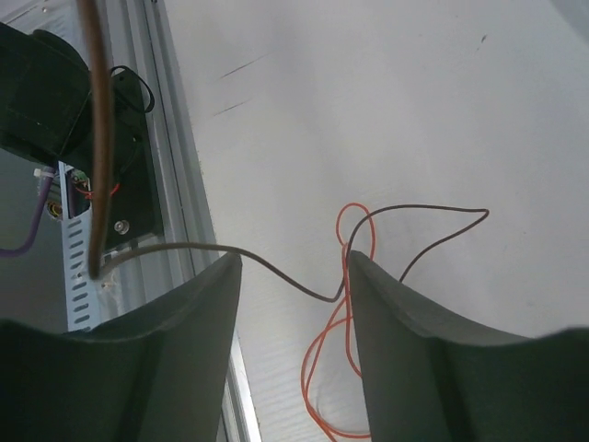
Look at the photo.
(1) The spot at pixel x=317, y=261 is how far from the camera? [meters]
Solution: Roughly 0.285 m.
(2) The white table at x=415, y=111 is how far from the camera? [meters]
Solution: Roughly 0.296 m.
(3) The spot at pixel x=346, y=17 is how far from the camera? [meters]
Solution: Roughly 0.343 m.
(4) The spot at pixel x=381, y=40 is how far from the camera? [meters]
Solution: Roughly 0.324 m.
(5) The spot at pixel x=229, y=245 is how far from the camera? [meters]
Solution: Roughly 0.311 m.
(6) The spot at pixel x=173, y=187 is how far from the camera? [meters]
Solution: Roughly 0.344 m.
